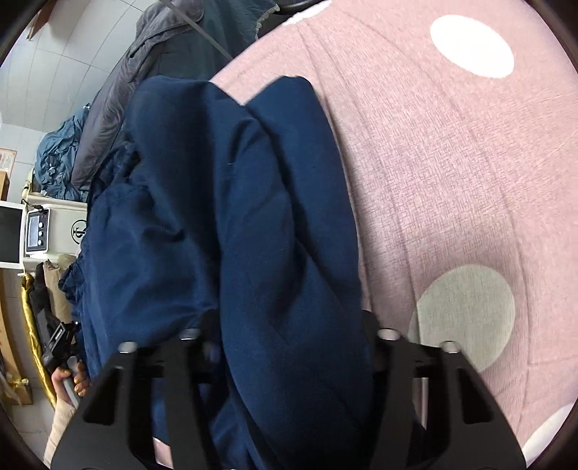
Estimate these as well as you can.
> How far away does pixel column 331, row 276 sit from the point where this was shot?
0.097 m.
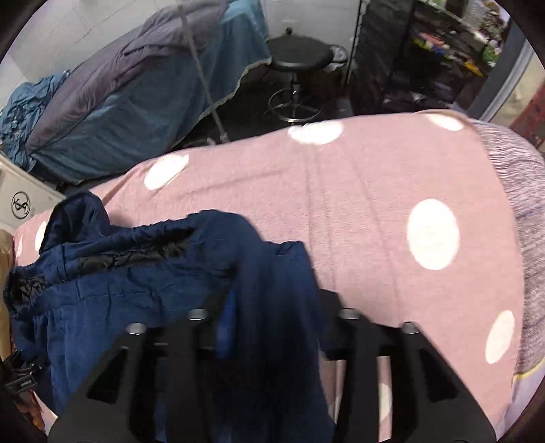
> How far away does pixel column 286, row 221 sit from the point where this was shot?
0.198 m.
